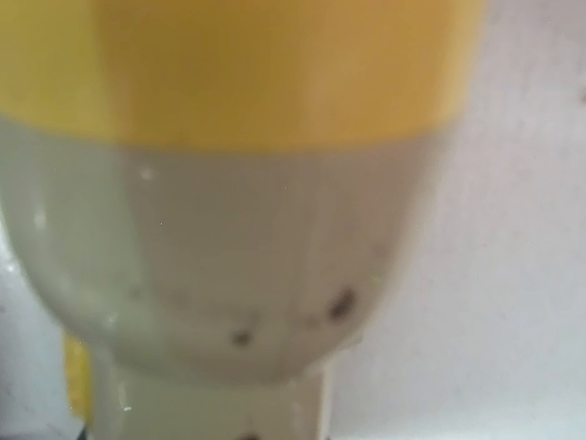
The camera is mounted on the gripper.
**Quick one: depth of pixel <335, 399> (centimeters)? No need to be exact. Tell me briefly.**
Pixel <335, 399> sits 10 centimeters from the camera.

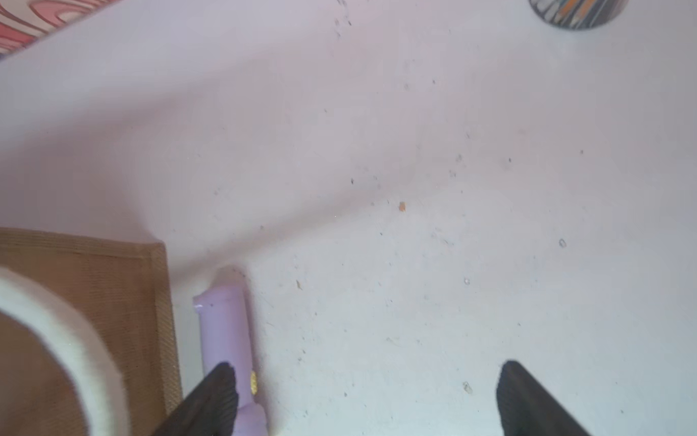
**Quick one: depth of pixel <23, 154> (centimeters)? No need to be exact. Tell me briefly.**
Pixel <23, 154> sits 43 centimeters from the camera.

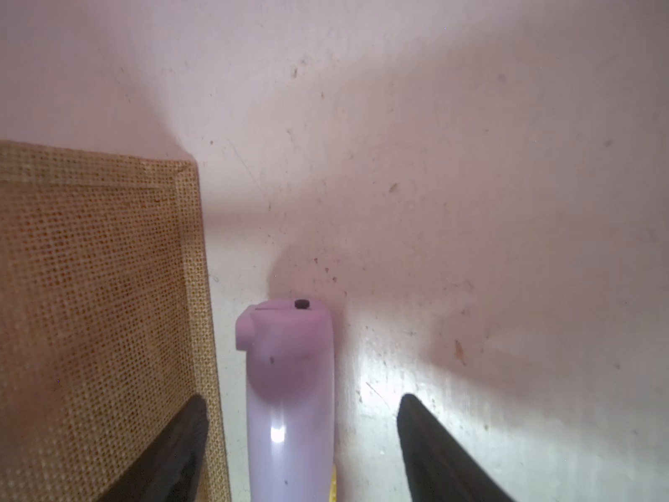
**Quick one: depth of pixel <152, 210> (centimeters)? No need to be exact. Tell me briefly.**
Pixel <152, 210> sits 13 centimeters from the camera.

